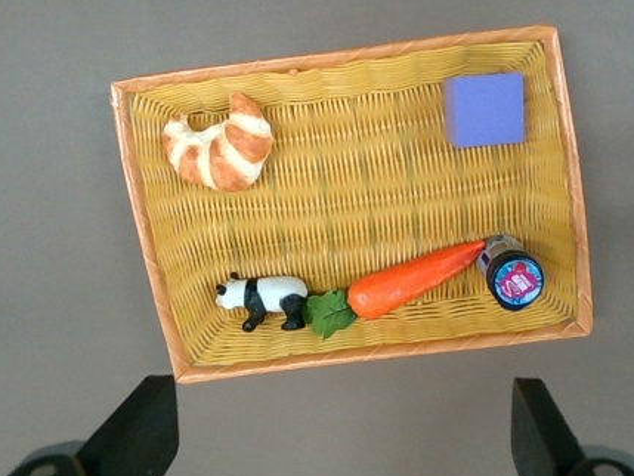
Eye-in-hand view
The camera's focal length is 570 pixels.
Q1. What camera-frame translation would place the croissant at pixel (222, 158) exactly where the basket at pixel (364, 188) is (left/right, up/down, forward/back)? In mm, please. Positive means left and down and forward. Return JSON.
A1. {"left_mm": -126, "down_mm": 26, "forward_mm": 53}

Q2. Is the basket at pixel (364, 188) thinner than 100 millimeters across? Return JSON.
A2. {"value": false}

